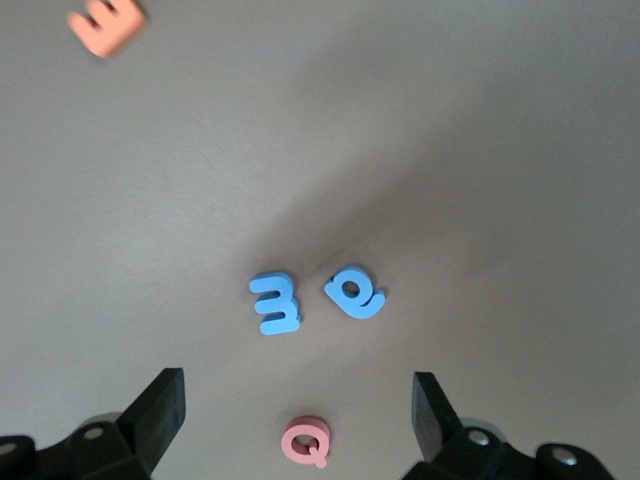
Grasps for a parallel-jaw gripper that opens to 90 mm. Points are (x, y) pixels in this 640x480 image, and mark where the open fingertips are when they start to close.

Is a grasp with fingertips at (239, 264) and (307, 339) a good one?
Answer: Yes

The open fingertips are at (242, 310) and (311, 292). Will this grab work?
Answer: Yes

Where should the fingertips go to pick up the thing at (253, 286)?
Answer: [[239, 307], [314, 295]]

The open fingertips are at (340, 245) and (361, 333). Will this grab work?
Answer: Yes

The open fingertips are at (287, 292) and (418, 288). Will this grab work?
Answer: No

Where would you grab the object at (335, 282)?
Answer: [[324, 313], [386, 266]]

